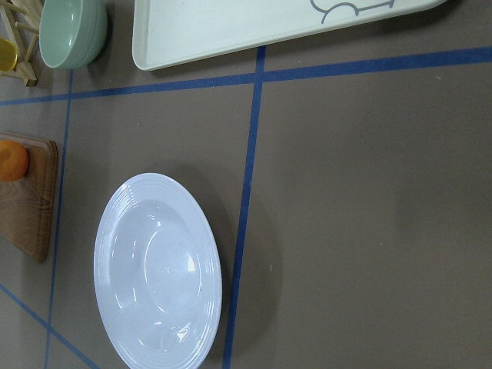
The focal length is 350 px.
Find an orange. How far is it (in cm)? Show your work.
Pixel: (14, 157)
Opposite edges: (14, 141), (14, 180)
Apparent size = 180 - 141 = 39 px
Actual size ≈ 7.1 cm
Distance from the camera = focal length * actual size / apparent size = 350 * 7.1 / 39 = 63.7 cm
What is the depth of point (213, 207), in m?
0.38
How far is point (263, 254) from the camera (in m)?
0.33
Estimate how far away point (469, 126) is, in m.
0.23
